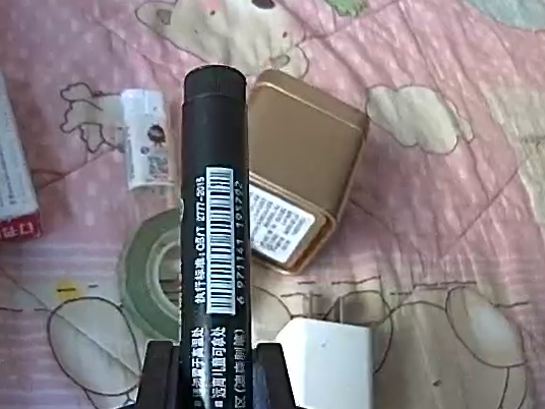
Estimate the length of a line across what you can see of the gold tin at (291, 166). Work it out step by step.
Actual size ≈ 6.8 cm
Edge pixels: (262, 264), (315, 88)
Size in pixels = √((315 - 262)² + (264 - 88)²) = 184 px
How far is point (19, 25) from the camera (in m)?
0.268
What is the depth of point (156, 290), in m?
0.207
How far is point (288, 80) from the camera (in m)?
0.228
